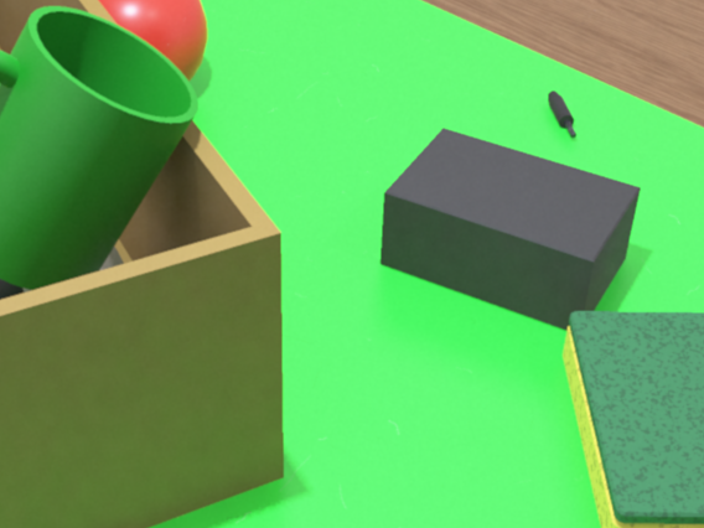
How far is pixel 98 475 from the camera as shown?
0.429 metres

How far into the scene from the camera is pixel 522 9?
8.367 feet

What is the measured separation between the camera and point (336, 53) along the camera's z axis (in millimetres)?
739

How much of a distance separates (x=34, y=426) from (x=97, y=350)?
3.4cm

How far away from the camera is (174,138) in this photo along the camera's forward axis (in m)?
0.429

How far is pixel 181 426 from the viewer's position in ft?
1.428

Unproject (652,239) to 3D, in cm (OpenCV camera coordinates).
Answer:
(14.6, -1.2, 60.5)

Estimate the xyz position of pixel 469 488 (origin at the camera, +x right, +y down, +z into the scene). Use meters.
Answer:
(0.045, 0.087, 0.478)

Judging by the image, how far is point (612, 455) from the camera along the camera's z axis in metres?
0.460

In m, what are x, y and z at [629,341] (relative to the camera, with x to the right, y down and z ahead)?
(0.113, 0.032, 0.509)

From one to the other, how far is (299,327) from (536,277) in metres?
0.106

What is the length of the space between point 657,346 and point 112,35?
0.249 metres

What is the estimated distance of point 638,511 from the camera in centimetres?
44.0

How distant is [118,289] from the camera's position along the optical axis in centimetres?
38.5

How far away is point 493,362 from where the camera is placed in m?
0.534
